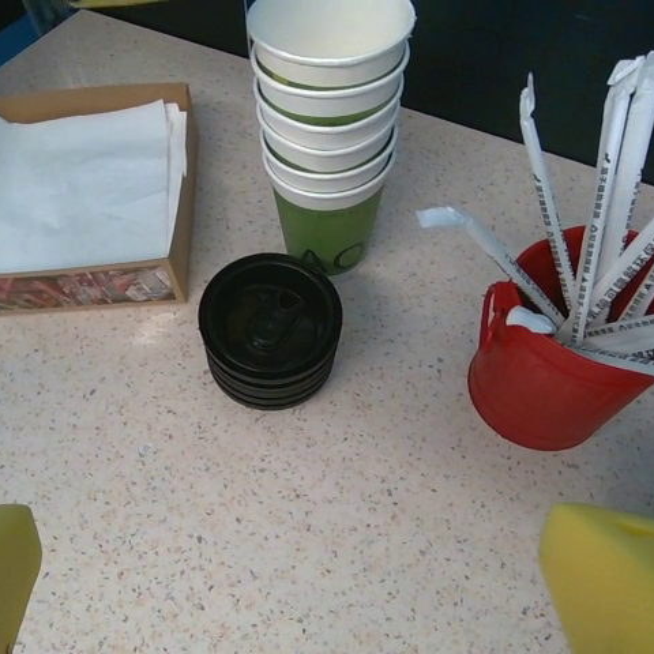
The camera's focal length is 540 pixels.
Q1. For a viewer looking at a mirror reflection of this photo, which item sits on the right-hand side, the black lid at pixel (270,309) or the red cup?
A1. the black lid

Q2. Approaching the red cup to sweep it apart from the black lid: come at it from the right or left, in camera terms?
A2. left

